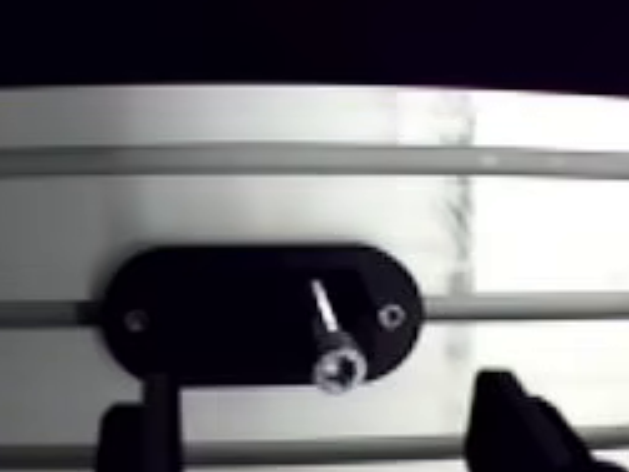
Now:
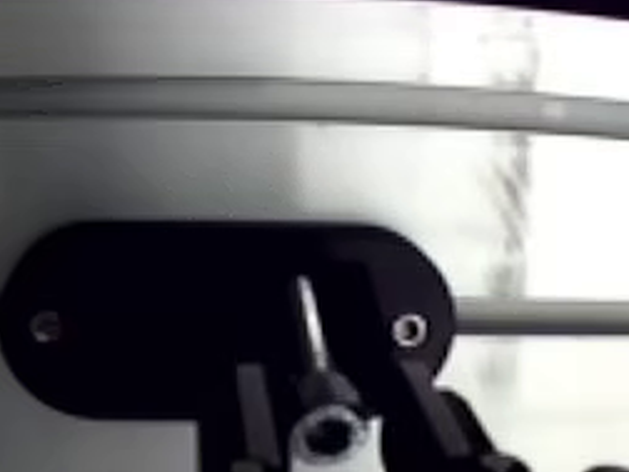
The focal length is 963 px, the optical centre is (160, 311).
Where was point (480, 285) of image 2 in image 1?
[440, 286]
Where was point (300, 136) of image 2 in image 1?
[307, 183]
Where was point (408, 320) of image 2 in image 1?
[390, 309]
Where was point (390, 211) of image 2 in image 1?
[373, 234]
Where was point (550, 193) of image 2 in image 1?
[488, 218]
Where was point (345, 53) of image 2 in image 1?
[338, 124]
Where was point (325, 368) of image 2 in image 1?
[335, 330]
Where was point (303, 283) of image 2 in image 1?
[316, 285]
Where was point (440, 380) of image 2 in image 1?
[416, 357]
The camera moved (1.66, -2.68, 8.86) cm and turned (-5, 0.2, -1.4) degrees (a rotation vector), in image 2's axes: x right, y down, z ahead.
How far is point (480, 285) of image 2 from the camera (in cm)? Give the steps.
In image 1: (440, 286)
Lens distortion: too large to triangulate
Depth: about 22.0 cm
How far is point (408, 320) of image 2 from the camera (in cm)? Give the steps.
In image 1: (390, 309)
Lens distortion: small
With the camera's turn undone = (390, 309) rotated by (5, -0.2, 1.4) degrees = (388, 230)
Parallax in y = 230 - 320 = -90 px
Pixels from centre = 230 - 311 = -81 px
Depth = (focal length * move down - pixels from centre * move ahead) / parallax = (963 * (-2.68) - (-81) * 8.86) / (-90) = (-2580.84 - (-717.66)) / (-90) = -1863.18 / (-90) = 20.7 cm
